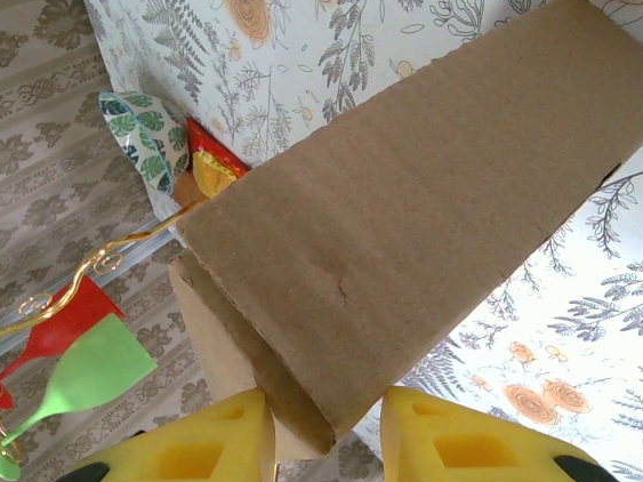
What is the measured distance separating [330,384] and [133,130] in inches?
19.78

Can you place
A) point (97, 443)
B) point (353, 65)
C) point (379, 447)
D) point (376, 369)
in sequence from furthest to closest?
point (97, 443) → point (379, 447) → point (353, 65) → point (376, 369)

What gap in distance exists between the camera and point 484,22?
0.180 metres

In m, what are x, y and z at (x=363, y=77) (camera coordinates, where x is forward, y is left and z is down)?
(0.248, -0.024, -0.092)

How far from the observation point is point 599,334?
23.5 centimetres

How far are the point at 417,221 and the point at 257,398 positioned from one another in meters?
0.051

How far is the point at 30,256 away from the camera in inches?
29.36

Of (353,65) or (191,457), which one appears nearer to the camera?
(191,457)

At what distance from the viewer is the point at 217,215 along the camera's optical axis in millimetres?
93

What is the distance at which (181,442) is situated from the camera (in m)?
0.071

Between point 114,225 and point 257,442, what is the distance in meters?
0.879

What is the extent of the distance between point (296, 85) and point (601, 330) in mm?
233

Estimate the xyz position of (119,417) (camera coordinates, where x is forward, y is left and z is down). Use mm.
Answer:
(796, 363, 316)

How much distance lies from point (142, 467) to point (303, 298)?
0.040m

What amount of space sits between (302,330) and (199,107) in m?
0.393

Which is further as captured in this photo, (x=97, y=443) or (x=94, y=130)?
(x=97, y=443)

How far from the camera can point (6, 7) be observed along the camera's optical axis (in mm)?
453

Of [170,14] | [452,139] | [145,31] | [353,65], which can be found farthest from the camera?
[145,31]

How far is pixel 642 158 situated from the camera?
0.548 ft

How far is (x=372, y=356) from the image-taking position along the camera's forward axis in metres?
0.088

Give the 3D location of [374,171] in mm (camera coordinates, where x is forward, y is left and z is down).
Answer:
(103, -12, -16)

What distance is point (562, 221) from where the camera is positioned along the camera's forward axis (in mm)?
109
